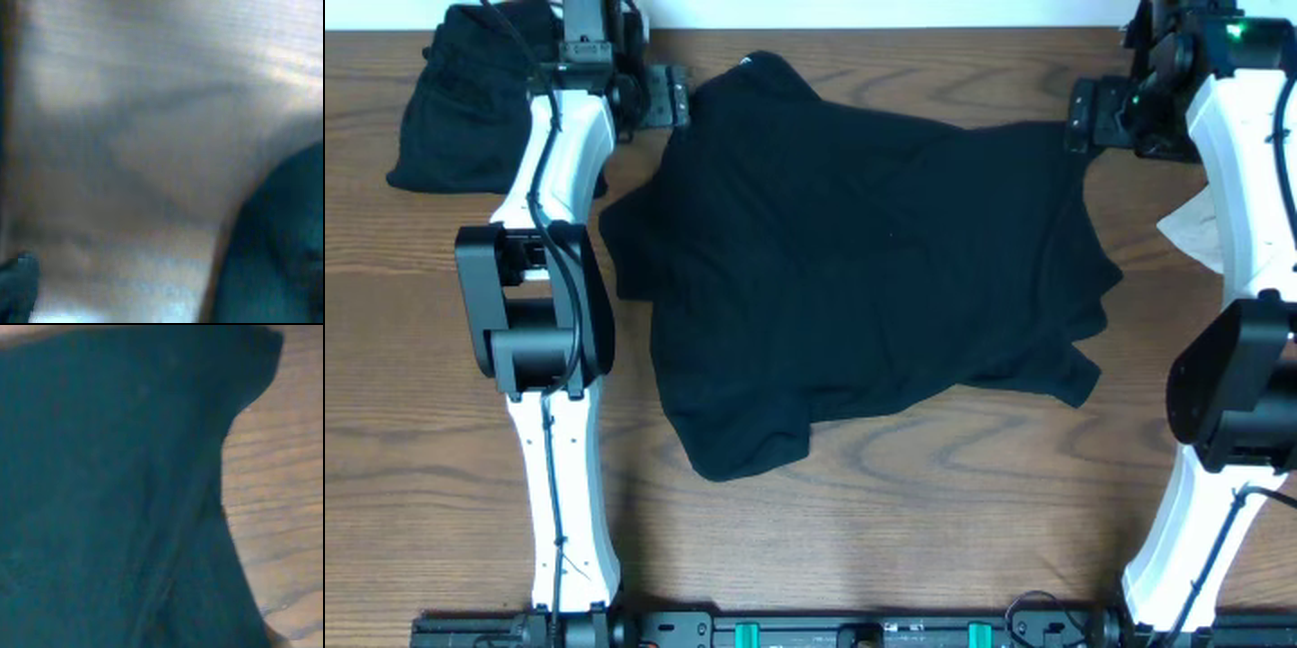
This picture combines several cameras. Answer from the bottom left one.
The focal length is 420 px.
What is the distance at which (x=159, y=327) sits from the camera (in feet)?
0.763

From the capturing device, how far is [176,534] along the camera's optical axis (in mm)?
240

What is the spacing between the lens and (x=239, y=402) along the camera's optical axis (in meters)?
0.231

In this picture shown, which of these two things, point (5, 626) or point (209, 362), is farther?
point (5, 626)

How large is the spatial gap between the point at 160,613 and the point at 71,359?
155 millimetres

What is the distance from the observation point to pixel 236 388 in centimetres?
23.0

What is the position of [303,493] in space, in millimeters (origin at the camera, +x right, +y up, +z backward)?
(81, -4, -233)

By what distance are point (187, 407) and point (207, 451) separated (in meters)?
0.027

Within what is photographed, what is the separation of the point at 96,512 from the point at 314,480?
0.414ft

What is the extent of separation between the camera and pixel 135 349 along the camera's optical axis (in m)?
0.235

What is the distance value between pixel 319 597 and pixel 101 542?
0.433 feet

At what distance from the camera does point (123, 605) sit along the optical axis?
24.6cm

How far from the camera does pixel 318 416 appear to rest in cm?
22.8

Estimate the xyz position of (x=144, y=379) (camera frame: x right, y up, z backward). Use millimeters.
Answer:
(-9, 59, -235)

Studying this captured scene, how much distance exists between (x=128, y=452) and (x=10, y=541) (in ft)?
0.288

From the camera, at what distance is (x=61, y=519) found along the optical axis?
246 mm

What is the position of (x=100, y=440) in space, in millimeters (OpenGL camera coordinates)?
(-34, 26, -240)

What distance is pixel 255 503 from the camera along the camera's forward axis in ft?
0.774

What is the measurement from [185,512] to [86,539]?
60 mm
